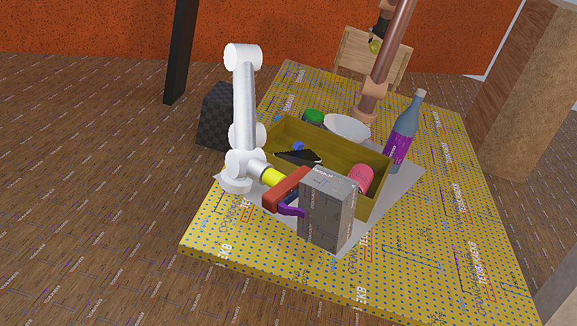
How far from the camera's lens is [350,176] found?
138.2cm

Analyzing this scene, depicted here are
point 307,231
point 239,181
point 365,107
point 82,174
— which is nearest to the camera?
point 307,231

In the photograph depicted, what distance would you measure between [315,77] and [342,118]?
481mm

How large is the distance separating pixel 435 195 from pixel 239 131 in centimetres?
77.6

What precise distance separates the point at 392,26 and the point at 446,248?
856 millimetres

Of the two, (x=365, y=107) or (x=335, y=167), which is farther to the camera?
(x=365, y=107)

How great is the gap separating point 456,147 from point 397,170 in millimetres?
476

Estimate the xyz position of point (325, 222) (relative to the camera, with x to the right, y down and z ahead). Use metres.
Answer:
(0.077, 0.124, 0.973)

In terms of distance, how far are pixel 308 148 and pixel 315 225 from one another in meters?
0.632

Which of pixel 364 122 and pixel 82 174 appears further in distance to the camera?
pixel 82 174

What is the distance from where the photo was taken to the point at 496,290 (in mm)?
1228

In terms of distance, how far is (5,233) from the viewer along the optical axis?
1.907 metres

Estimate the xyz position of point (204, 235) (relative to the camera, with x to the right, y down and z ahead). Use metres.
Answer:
(-0.200, 0.172, 1.113)

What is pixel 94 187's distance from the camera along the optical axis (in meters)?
2.282

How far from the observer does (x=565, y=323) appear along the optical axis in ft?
7.250

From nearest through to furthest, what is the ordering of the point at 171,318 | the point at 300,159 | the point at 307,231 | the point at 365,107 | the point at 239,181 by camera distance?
the point at 307,231 < the point at 239,181 < the point at 300,159 < the point at 171,318 < the point at 365,107

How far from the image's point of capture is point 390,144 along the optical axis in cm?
156.7

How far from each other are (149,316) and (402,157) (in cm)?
109.8

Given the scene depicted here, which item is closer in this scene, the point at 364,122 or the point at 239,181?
the point at 239,181

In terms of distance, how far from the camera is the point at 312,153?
1.564m

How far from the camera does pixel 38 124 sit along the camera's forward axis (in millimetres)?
2598

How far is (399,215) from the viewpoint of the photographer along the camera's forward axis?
1405 millimetres

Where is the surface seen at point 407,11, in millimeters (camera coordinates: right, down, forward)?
(428, -549, 1691)
